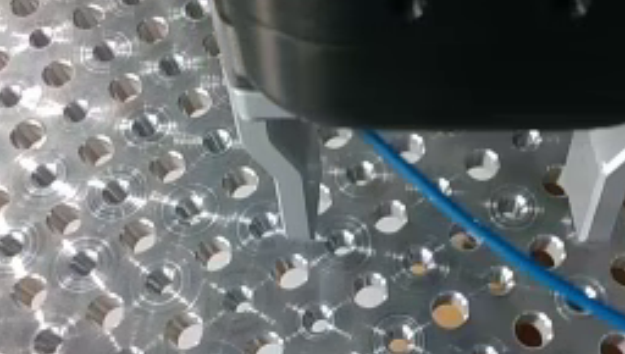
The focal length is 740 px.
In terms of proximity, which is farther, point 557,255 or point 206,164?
point 206,164

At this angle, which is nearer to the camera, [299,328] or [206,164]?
[299,328]

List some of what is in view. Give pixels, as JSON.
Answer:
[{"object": "blue cable", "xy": [499, 250]}]

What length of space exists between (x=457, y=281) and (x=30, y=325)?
0.104m

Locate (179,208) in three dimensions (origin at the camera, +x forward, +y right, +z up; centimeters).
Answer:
(19.7, -3.4, -0.8)

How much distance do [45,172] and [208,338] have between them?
0.215 feet

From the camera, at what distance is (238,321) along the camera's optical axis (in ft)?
0.597

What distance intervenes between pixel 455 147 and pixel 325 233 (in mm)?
41

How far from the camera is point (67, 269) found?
193 millimetres

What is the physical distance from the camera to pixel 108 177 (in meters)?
0.203

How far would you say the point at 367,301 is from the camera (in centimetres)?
18.0

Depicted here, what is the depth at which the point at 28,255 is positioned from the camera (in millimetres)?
196

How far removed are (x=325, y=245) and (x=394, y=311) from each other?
24 millimetres

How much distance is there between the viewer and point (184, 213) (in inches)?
7.71

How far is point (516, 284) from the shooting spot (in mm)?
177

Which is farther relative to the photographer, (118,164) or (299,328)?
(118,164)

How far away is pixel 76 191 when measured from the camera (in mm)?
202

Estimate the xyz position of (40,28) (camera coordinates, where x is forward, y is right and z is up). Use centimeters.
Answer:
(22.7, -7.9, 4.3)
